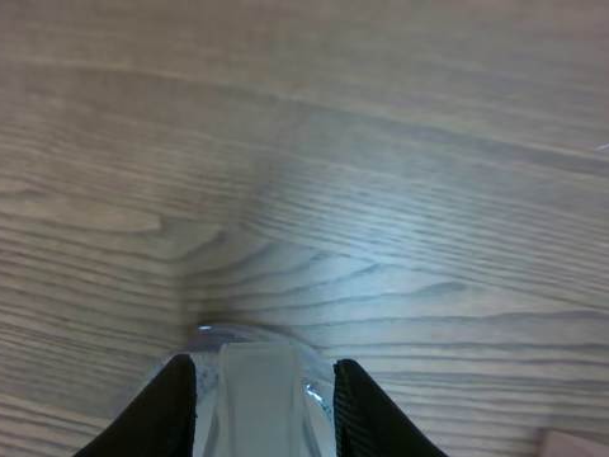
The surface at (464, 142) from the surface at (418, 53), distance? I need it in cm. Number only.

6.4

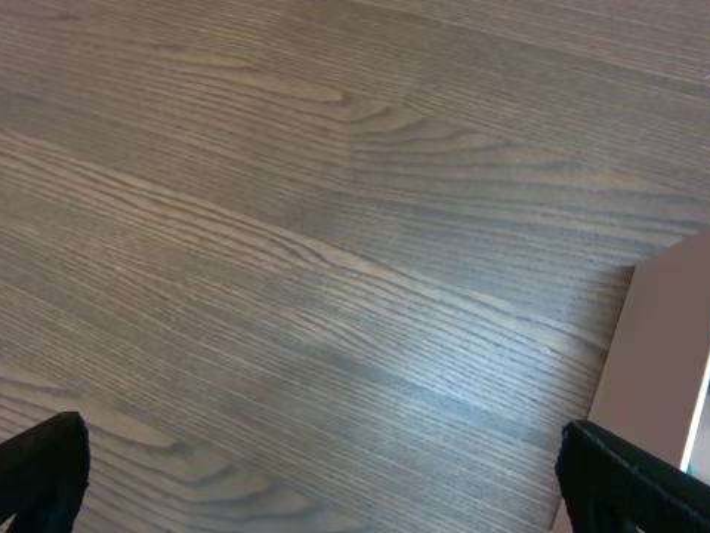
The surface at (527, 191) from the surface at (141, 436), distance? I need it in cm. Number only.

31.8

